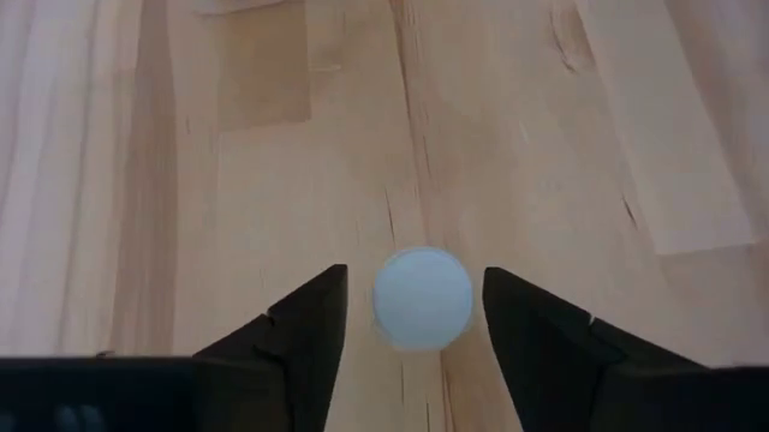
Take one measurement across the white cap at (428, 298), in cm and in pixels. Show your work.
Real size: about 2.4 cm
Opposite edges: (374, 298), (471, 298)
Apparent size = 471 - 374 = 97 px
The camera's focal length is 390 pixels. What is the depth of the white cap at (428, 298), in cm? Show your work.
Depth = focal length * real size / apparent size = 390 * 2.4 / 97 = 9.6 cm
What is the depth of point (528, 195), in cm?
16.8
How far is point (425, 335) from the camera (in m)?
0.10
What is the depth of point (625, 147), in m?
0.17
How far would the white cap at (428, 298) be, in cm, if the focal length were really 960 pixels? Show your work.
Depth = focal length * real size / apparent size = 960 * 2.4 / 97 = 23.8 cm
